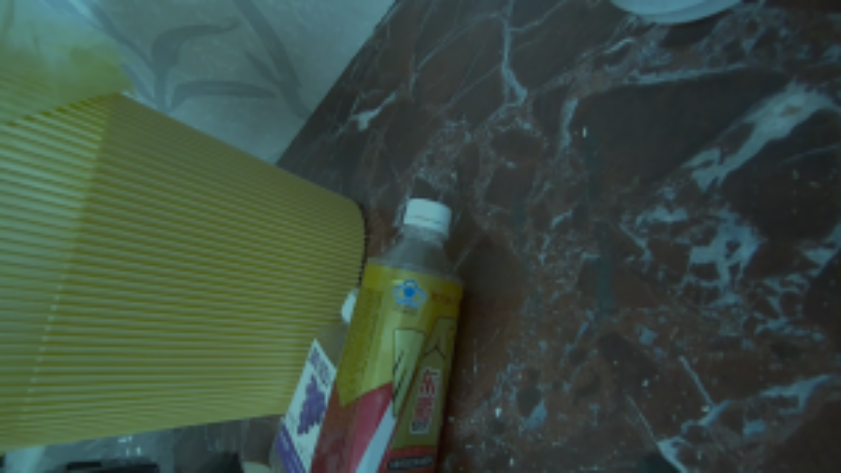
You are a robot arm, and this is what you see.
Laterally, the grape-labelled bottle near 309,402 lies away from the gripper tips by 0.09 meters left.
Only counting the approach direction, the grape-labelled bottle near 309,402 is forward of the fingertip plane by 0.16 meters.
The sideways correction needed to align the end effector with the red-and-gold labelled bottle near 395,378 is 0.02 meters left.
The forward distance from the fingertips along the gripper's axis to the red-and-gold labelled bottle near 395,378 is 0.11 meters.
